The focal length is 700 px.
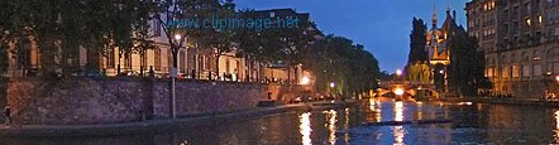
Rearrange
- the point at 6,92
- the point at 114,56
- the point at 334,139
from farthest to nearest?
the point at 114,56 > the point at 6,92 > the point at 334,139

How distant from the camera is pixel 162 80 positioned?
43.2 meters

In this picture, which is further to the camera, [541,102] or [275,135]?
[541,102]

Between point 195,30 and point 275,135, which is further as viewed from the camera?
point 195,30

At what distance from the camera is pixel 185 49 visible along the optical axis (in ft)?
216

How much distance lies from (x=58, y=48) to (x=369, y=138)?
19.6 m

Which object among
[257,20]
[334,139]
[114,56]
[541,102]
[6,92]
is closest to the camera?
[334,139]

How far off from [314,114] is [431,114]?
9.50 m

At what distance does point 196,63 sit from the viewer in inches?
2726

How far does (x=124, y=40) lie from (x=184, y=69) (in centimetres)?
3019

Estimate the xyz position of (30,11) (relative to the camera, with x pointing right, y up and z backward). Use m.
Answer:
(-11.57, 2.82, -32.57)

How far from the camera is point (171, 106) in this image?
43955 mm

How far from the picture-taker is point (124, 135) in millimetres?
32011

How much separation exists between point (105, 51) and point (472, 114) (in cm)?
3058

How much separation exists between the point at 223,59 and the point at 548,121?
42664 millimetres

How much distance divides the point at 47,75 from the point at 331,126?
15.3 meters

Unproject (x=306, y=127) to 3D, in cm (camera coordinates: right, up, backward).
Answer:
(143, -295, -3728)

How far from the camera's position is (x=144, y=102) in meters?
41.0

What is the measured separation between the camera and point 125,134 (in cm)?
3273

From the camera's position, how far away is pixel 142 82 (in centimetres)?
4097

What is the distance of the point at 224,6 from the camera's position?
5319 centimetres

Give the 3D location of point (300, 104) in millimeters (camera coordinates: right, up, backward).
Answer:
(2138, -3266, -72604)

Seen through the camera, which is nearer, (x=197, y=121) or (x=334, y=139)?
(x=334, y=139)
